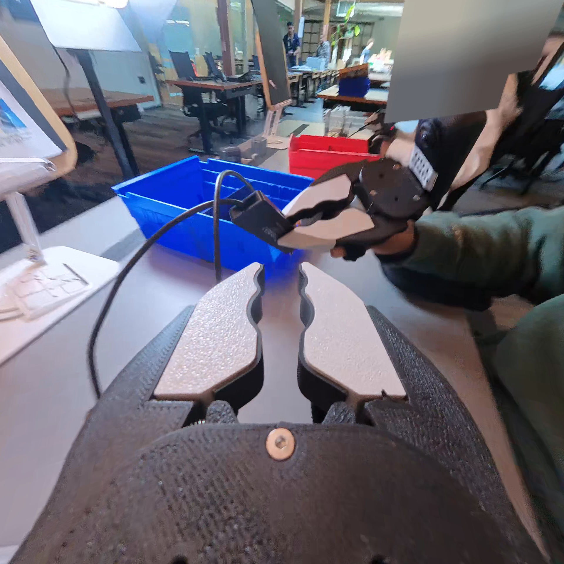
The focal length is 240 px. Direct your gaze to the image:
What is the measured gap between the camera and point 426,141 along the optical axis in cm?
19.2

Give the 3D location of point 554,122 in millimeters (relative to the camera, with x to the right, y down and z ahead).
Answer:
(2693, -1572, 2339)

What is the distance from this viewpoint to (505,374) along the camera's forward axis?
0.263 meters

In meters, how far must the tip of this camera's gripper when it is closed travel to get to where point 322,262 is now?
0.301

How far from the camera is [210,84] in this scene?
2654 millimetres

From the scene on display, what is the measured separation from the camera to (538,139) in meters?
2.495

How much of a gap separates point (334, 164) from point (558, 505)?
2.557 feet

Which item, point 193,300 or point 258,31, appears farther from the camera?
point 258,31

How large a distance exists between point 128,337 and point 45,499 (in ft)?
0.508

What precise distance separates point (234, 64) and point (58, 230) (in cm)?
600.4

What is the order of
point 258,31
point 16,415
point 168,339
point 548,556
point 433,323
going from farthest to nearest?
point 258,31 > point 433,323 > point 16,415 > point 548,556 > point 168,339

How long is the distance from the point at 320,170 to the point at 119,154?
1.901 feet

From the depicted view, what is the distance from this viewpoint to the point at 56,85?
3.514m

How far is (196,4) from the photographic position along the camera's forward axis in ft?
14.241

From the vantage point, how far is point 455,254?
12.32 inches

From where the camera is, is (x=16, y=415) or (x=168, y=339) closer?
(x=168, y=339)

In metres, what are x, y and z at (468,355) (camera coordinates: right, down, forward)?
(0.239, 0.094, 0.303)

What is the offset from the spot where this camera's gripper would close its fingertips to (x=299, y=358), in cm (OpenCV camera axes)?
(0.6, 3.3, -7.1)

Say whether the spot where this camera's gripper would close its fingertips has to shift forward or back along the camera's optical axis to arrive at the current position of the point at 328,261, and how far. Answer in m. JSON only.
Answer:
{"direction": "forward", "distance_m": 0.293}

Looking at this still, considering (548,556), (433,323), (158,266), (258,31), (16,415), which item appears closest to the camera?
(548,556)

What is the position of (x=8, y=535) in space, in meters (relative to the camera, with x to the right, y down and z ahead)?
(-0.206, 0.192, 0.179)

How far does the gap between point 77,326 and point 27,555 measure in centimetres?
35.8

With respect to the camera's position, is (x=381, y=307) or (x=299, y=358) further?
(x=381, y=307)

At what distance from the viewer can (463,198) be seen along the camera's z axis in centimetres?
253.0

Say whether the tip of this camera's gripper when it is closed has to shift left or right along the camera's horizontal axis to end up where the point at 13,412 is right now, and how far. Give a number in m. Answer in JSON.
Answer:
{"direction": "left", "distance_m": 0.271}

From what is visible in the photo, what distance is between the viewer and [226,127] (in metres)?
4.206

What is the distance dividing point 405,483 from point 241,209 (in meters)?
0.173
